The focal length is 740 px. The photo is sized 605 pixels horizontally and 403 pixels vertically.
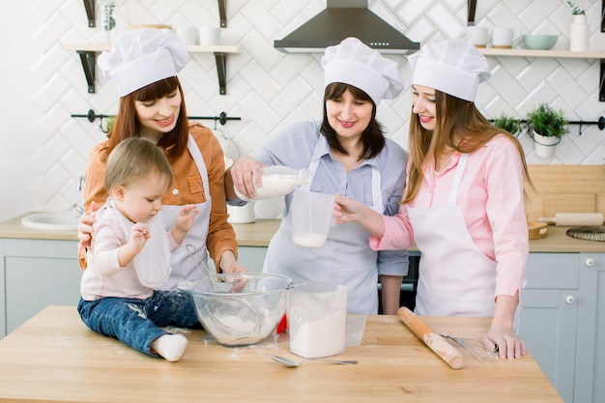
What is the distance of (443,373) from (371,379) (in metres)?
0.16

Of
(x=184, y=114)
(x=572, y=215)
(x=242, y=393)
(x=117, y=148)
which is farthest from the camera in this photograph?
(x=572, y=215)

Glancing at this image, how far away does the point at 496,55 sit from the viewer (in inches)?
142

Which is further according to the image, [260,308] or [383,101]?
[383,101]

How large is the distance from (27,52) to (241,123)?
1.14 meters

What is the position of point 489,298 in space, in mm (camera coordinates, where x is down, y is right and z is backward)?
(264, 511, -2021)

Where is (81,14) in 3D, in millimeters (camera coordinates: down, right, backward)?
(-932, -1104, -3695)

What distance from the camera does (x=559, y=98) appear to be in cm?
369

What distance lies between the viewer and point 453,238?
6.65 feet

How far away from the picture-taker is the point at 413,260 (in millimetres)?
3191

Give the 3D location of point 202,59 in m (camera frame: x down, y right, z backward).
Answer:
(-0.71, -0.50, -3.69)

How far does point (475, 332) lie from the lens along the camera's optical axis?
1.79m

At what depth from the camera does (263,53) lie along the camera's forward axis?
3.67 metres

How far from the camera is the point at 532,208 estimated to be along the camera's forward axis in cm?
355

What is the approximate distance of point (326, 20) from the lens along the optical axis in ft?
11.0

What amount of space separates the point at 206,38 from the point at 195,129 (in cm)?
145

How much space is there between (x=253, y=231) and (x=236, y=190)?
4.53ft

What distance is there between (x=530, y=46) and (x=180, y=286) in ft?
8.09

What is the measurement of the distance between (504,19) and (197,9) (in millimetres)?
1513

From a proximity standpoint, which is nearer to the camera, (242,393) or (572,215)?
(242,393)

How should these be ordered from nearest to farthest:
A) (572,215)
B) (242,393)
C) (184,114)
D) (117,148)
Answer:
(242,393) < (117,148) < (184,114) < (572,215)

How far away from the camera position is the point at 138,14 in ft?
12.0
